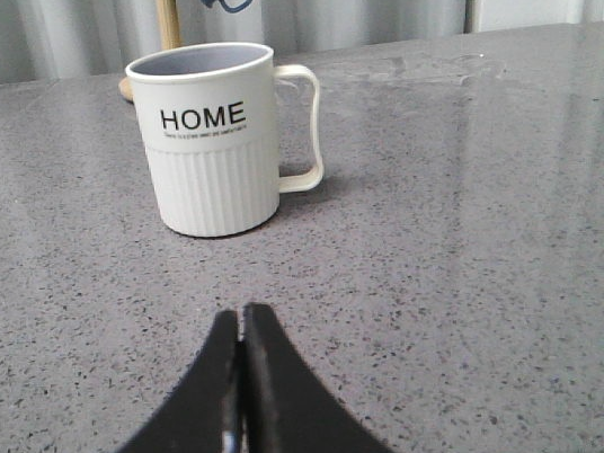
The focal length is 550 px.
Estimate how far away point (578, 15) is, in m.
0.703
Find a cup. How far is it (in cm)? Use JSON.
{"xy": [215, 138], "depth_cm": 28.3}
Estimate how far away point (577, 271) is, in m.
0.248
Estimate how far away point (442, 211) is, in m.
0.312
